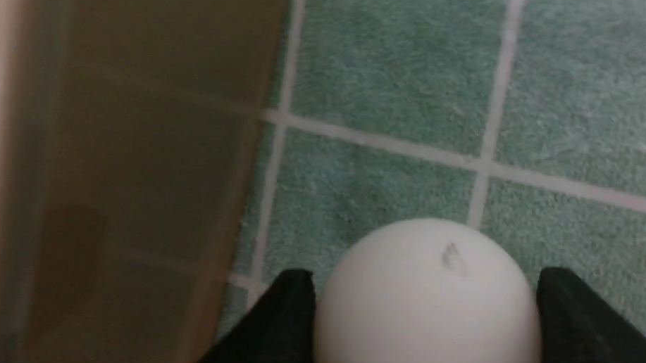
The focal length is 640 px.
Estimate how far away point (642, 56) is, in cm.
11.9
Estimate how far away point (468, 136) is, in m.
0.13
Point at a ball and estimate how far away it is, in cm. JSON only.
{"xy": [428, 316], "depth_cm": 9.5}
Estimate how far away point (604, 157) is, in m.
0.12
